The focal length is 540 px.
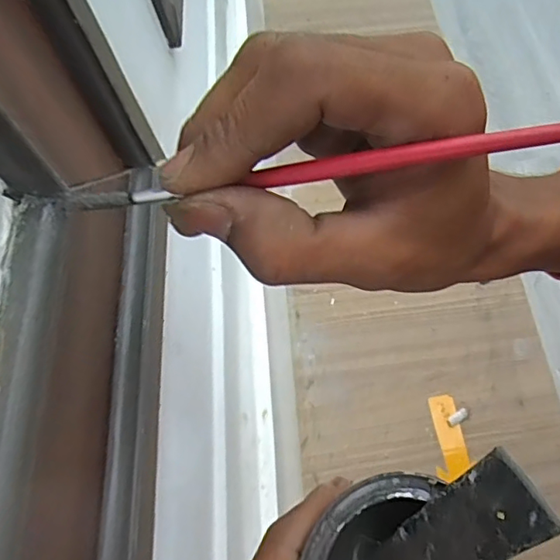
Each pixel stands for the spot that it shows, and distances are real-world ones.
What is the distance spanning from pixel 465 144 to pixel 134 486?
0.170 metres

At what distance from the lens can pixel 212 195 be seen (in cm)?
15.4

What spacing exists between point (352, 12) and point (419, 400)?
29.16 inches

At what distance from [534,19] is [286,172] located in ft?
3.108

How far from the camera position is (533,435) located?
22.71 inches

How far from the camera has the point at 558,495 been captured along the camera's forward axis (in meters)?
0.544

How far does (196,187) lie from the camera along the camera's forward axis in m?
0.153

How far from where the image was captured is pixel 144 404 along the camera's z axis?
23.5 centimetres

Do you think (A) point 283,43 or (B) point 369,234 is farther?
(B) point 369,234

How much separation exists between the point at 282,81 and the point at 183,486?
0.202 m

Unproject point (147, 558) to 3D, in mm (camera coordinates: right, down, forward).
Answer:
(-45, 100, 211)

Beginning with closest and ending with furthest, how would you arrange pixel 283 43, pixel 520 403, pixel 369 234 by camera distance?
pixel 283 43 < pixel 369 234 < pixel 520 403

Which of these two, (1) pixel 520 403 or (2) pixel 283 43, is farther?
(1) pixel 520 403

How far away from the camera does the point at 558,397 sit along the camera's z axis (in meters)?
0.592

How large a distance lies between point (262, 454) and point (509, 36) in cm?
79.1

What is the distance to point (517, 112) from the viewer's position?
2.654 ft

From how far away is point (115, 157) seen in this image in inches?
10.29

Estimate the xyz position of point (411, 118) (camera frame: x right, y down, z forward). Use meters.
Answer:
(0.037, -0.045, 0.147)

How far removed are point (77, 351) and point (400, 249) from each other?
0.116 m

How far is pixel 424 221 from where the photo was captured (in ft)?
0.559

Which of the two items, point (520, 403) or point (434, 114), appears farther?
point (520, 403)

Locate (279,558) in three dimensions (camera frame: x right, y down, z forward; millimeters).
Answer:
(1, 87, 175)

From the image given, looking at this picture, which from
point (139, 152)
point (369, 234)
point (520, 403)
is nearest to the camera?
point (369, 234)
